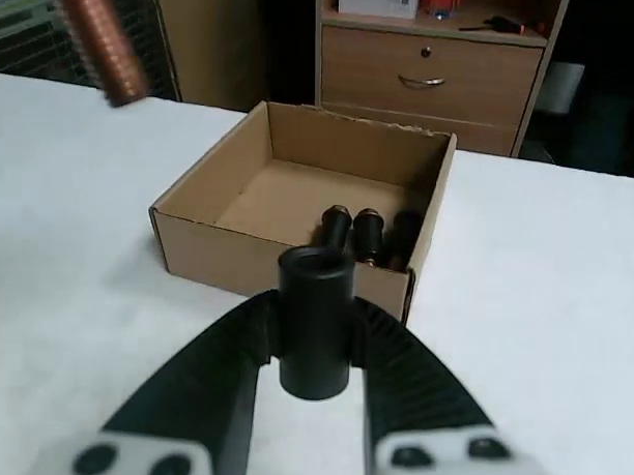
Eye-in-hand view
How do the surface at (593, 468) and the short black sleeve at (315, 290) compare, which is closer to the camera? short black sleeve at (315, 290)
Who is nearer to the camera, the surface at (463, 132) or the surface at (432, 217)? surface at (432, 217)
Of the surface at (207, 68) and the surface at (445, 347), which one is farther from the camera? surface at (207, 68)
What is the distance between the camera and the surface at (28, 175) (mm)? 373
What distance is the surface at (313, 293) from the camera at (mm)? 118
